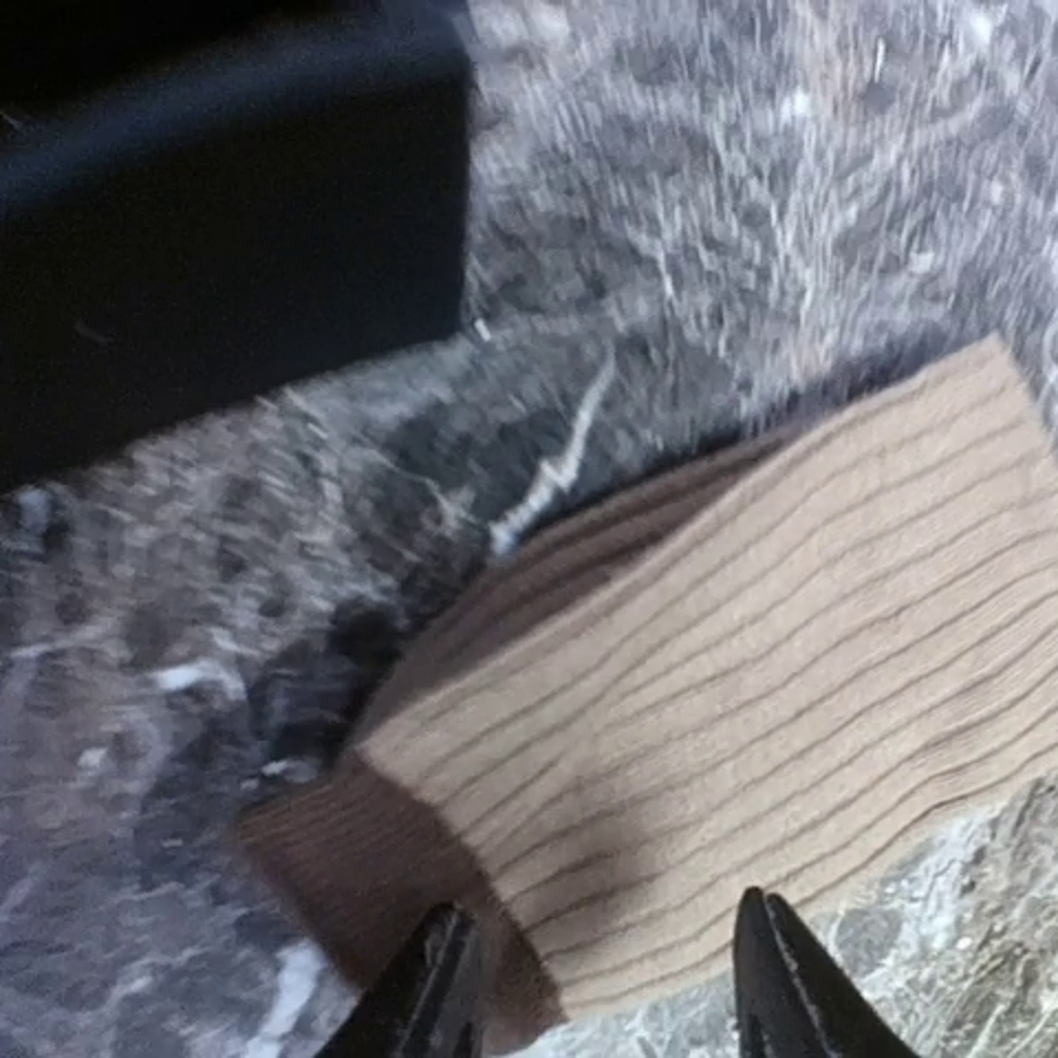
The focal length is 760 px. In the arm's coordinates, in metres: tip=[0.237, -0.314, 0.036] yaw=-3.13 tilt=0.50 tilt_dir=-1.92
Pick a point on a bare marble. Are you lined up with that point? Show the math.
Bare marble: pixel (750, 208)
Where the gripper would land: (579, 863)
Gap right in the picture ≈ 0.035 m
Gap up in the picture ≈ 0.114 m
Picture right, in the arm's axes = (cos(yaw), sin(yaw)) = (cos(-3.13), sin(-3.13)) = (-1.000, -0.012)
Picture up, in the arm's axes = (-sin(yaw), cos(yaw)) = (0.012, -1.000)
Move = gap right · picture right + gap up · picture up = 0.035 · (-1.000, -0.012) + 0.114 · (0.012, -1.000) = (-0.034, -0.114) m
Goal = tip + move = (0.237, -0.314) + (-0.034, -0.114) = (0.203, -0.428) m
Length of the move = √((-0.034)² + (-0.114)²) = 0.119 m
Lined up (within 0.02 m)? 0.119 ≥ 0.02, so no
